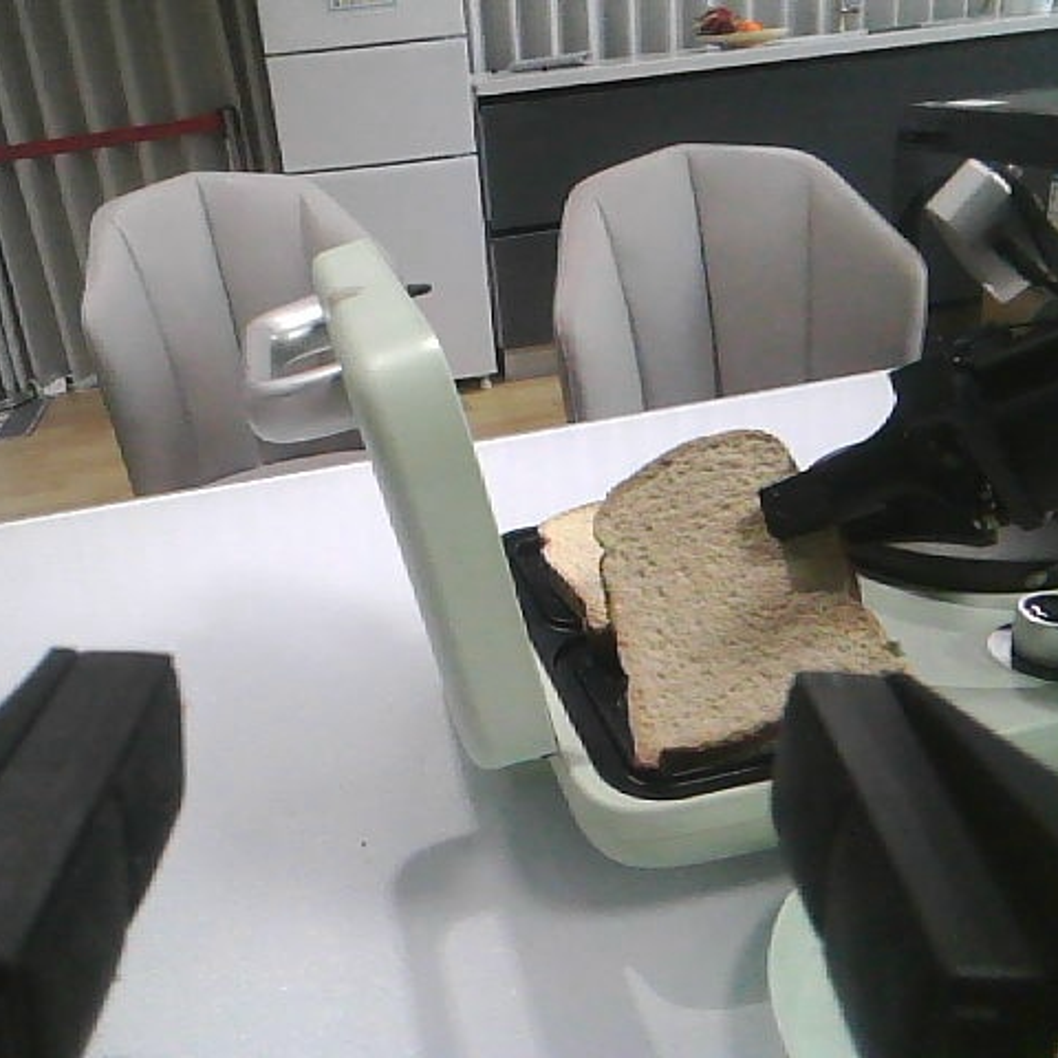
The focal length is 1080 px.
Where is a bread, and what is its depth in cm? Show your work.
Pixel: (724, 611)
Opposite edges: (617, 651), (836, 536)
Span in the image = sqrt((836 - 617)^2 + (651 - 536)^2) = 247 px
Real span ≈ 9.8 cm
Distance from the camera = focal length * real span / span in the image = 1080 * 9.8 / 247 = 42.9 cm
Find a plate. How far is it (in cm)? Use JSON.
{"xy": [812, 1023], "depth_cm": 36.3}
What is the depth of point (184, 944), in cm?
43.8
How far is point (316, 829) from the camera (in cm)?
49.3
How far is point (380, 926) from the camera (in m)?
0.436
